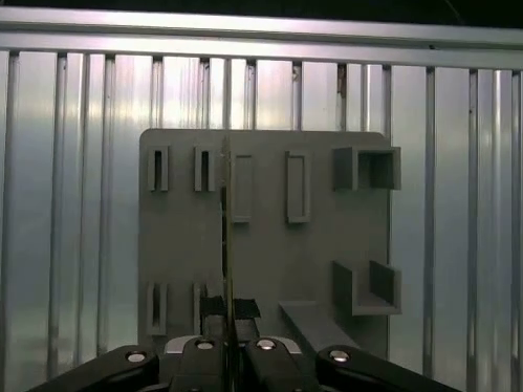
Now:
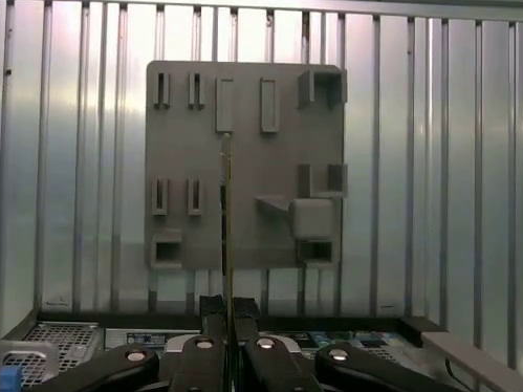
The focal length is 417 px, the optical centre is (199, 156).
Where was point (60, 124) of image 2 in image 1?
[29, 208]
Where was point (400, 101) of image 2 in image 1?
[460, 175]
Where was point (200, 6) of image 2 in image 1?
[208, 57]
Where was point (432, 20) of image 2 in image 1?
[500, 72]
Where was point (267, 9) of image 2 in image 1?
[293, 61]
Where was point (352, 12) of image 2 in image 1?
[400, 63]
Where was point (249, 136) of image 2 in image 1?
[272, 227]
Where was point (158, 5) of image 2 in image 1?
[155, 56]
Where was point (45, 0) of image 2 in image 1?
[10, 50]
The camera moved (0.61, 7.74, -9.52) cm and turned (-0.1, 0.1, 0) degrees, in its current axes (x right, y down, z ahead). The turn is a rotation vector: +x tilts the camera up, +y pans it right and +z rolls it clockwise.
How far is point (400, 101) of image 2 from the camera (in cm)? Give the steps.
Same point in image 1: (460, 175)
Lens distortion: small
Without the rotation = (460, 175) rotated by (0.1, -0.1, 0) degrees = (459, 174)
Parallax in y = 174 - 101 = 73 px
Pixels from centre = 174 - 156 = 18 px
Depth = (focal length × move down - pixels from centre × move ahead) / parallax = (417 × 7.74 - 18 × (-9.52)) / 73 = (3227.58 - (-171.36)) / 73 = 3398.94 / 73 = 46.6 cm
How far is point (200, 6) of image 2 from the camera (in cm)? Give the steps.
Same point in image 1: (208, 57)
Lens distortion: small
Without the rotation = (208, 57) rotated by (0.1, -0.1, 0) degrees = (207, 56)
Parallax in y = 56 - 6 = 50 px
Pixels from centre = 56 - 156 = -100 px
Depth = (focal length × move down - pixels from centre × move ahead) / parallax = (417 × 7.74 - (-100) × (-9.52)) / 50 = (3227.58 - 952) / 50 = 2275.58 / 50 = 45.5 cm
